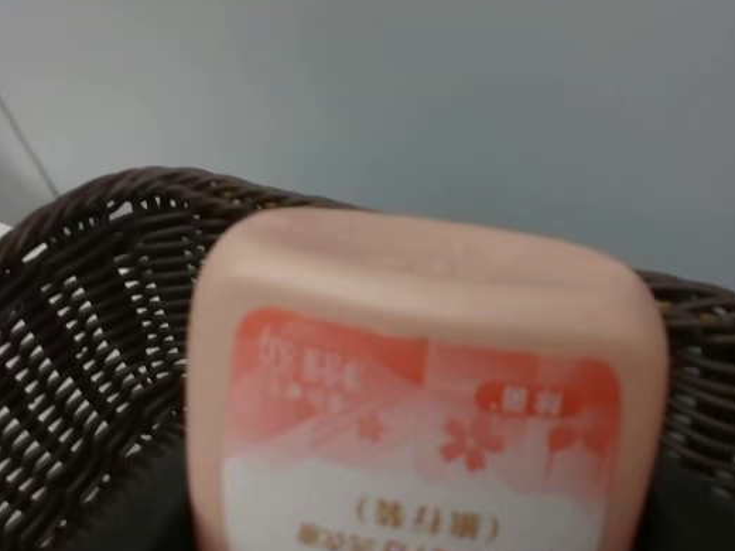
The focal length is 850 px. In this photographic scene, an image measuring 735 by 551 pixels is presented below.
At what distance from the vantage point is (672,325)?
239 millimetres

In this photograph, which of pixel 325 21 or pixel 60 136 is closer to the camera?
pixel 325 21

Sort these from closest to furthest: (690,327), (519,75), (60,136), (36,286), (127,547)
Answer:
(127,547) → (690,327) → (36,286) → (519,75) → (60,136)

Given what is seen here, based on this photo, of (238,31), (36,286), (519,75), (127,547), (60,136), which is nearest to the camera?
(127,547)

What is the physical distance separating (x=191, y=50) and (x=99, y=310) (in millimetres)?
180

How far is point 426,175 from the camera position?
1.537 ft

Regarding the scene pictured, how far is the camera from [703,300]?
24.0 cm

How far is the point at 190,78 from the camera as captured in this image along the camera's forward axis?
0.50 m

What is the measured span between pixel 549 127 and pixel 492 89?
33 millimetres

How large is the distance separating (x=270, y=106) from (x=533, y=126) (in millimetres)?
154

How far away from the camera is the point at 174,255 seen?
0.37m

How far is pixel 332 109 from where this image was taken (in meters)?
0.47

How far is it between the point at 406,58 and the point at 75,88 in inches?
9.34

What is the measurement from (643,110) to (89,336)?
0.26 metres

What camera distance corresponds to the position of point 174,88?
0.51m

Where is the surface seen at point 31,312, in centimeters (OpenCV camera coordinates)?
(-13.4, 1.5, 34.4)

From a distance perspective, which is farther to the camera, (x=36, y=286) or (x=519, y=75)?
(x=519, y=75)

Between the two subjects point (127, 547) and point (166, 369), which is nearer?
point (127, 547)

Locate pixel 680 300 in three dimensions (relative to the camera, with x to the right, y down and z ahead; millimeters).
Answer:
(90, 7, 246)

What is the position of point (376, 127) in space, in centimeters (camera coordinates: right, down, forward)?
(0.5, -8.0, 46.1)

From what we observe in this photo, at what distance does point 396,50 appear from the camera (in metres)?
0.42

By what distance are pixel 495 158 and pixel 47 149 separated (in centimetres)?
33.1

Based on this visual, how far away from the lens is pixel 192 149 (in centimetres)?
53.6
